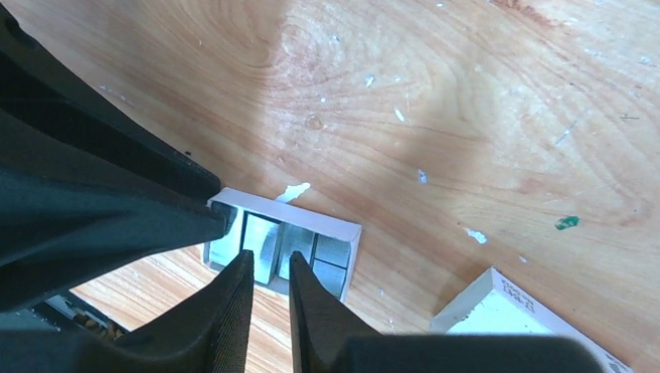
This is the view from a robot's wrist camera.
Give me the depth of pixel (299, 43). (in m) I'd estimate 0.139 m.
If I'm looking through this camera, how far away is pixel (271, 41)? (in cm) Looks like 14.1 cm.
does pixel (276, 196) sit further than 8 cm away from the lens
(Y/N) Y
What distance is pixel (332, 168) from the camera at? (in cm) Looks like 15.0 cm.
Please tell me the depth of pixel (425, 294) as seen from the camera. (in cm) Approximately 15.7 cm.
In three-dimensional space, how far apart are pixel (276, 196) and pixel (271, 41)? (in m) 0.054 m or so.
